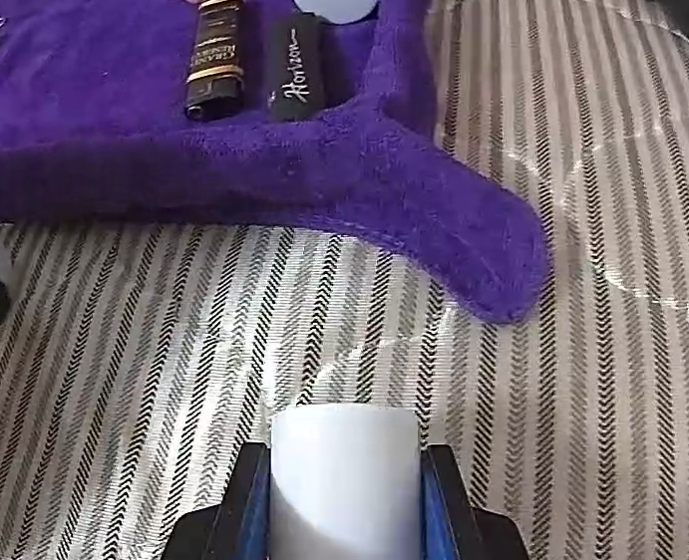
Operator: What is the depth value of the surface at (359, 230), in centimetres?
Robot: Around 18.1cm.
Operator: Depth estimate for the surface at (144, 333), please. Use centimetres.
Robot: The camera is 18.3cm from the surface at (144, 333).
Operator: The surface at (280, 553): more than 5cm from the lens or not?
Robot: yep
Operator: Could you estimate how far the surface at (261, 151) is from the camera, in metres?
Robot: Depth: 0.166m.
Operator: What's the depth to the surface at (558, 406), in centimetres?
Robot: It's 14.9cm away.
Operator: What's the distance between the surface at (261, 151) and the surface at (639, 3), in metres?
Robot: It's about 0.191m.
